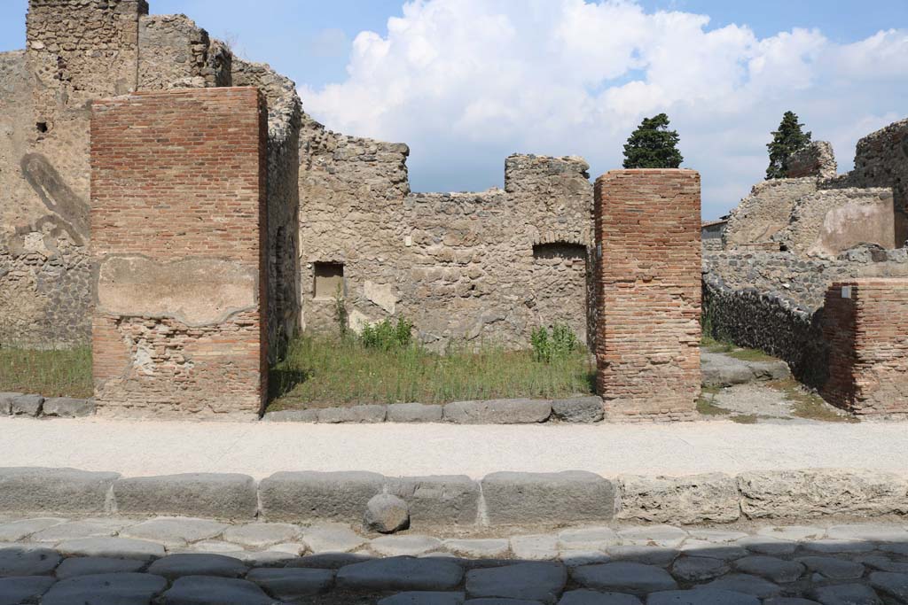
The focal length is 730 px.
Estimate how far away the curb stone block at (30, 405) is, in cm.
709.8
